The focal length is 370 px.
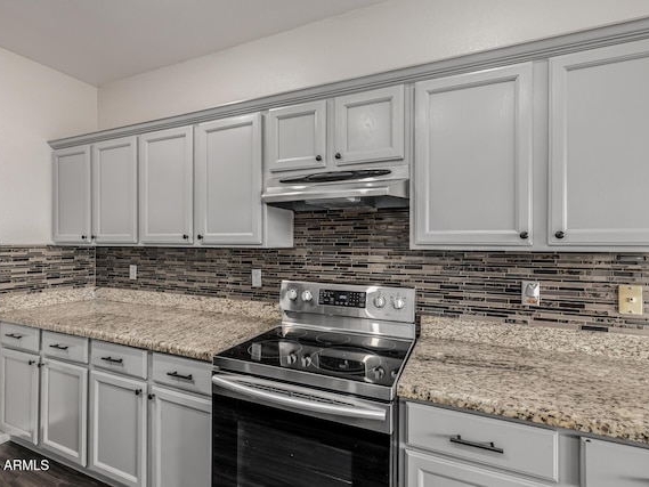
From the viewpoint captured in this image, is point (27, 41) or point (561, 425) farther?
point (27, 41)

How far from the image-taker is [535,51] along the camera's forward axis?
1.41 m

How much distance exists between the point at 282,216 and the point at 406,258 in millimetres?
738

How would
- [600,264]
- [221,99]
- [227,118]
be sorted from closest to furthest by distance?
[600,264] < [227,118] < [221,99]

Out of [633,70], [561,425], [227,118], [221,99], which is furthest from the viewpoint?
[221,99]

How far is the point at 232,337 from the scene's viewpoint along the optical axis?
1.93m

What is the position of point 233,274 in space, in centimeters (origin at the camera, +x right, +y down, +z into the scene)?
(-60, 20, 247)

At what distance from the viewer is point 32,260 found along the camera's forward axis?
2.73m

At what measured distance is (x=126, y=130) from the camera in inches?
96.9

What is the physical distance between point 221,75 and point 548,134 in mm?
2075

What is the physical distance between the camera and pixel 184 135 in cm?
225

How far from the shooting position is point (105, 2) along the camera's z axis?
2.04 metres

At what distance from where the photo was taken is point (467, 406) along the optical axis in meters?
1.18

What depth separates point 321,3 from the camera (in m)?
2.03

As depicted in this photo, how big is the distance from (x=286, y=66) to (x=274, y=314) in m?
1.54

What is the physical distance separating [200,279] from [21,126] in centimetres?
169

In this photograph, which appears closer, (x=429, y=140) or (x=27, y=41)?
(x=429, y=140)

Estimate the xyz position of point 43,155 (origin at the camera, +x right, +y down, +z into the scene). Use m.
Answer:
(-2.09, -0.66, 2.82)

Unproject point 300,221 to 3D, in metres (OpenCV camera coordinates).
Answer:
(-0.14, -0.13, 2.23)

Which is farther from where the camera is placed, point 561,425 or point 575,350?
point 575,350

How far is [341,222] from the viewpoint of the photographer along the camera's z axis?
210cm

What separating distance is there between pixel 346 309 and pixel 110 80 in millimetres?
2746

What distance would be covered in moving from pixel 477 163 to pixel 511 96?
0.29m
